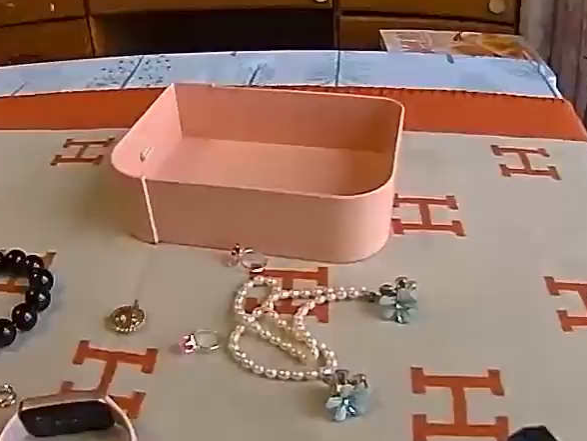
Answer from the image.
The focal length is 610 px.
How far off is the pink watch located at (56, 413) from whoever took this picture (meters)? Maybe 0.263 meters.
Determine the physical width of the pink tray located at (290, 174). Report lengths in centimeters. 18.9 centimeters wide.
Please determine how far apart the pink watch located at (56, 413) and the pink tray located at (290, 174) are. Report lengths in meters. Estimated: 0.238 meters.
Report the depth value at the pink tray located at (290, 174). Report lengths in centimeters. 42.6 centimeters or so.
